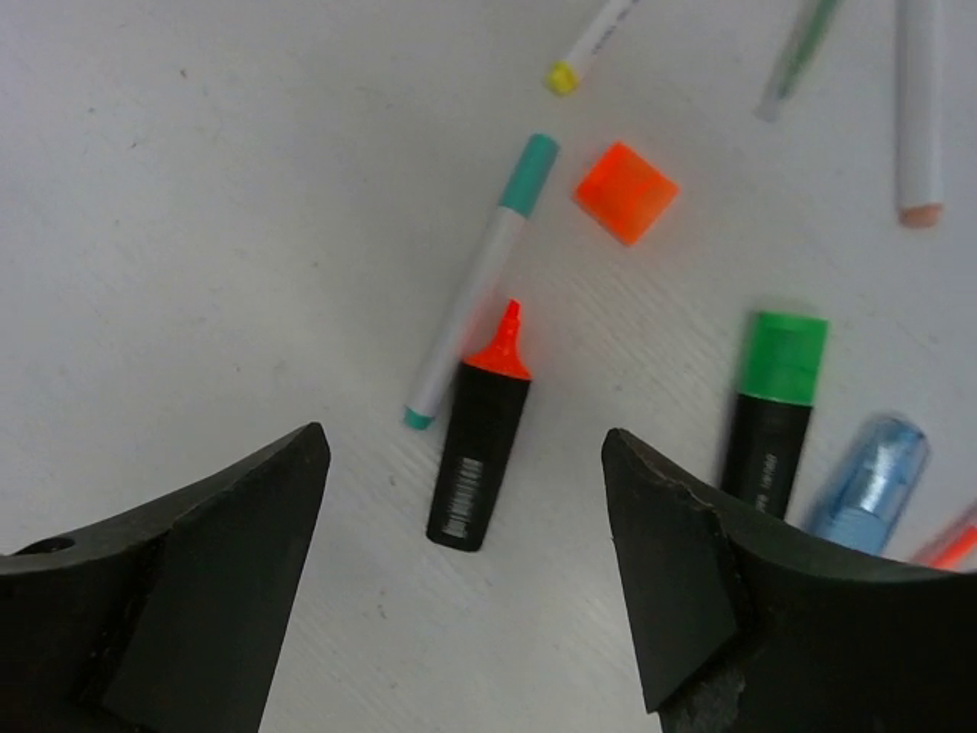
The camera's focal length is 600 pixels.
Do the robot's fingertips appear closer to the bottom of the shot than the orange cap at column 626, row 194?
Yes.
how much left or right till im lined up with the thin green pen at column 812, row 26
Should be 0.125 metres to the right.
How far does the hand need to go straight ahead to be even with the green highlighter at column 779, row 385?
0.053 metres in the pointing direction.
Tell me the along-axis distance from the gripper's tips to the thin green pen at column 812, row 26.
The thin green pen at column 812, row 26: 0.157 metres.
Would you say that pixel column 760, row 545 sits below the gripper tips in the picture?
Yes.
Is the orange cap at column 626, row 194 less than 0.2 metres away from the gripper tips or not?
Yes
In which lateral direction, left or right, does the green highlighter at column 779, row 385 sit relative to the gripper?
For the green highlighter at column 779, row 385, it's right.
